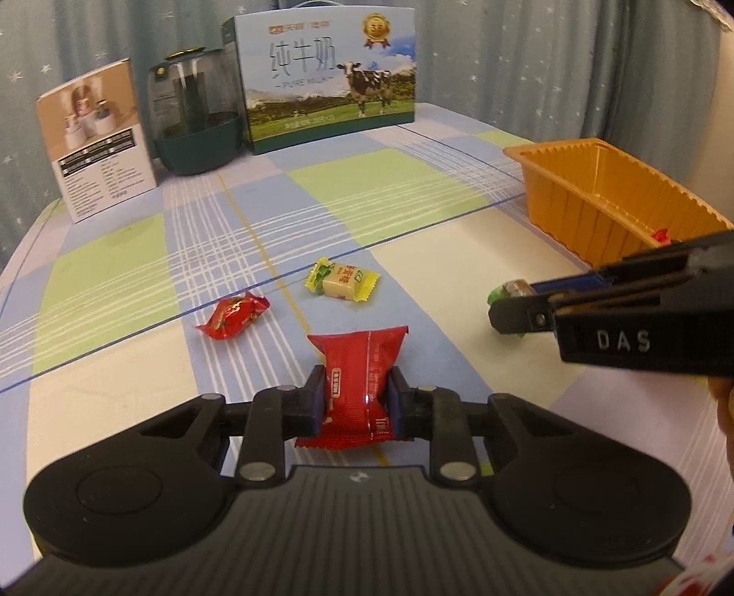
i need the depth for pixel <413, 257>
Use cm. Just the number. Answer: 25.7
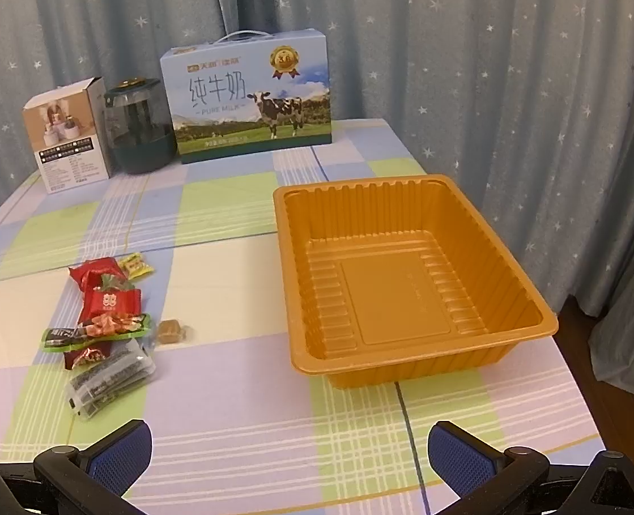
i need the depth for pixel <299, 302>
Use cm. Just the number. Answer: 33.6
